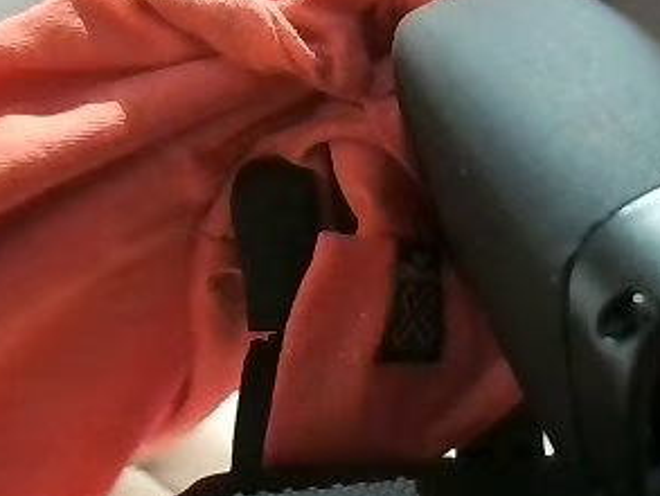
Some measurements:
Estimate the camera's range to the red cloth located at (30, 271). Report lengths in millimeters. It's roughly 109 mm from the lens.
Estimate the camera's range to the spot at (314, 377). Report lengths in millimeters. It's roughly 89 mm from the lens.
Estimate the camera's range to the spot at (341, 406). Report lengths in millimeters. It's roughly 90 mm from the lens.
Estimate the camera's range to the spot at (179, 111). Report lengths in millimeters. It's roughly 105 mm from the lens.
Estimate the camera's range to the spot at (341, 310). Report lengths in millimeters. It's roughly 89 mm from the lens.
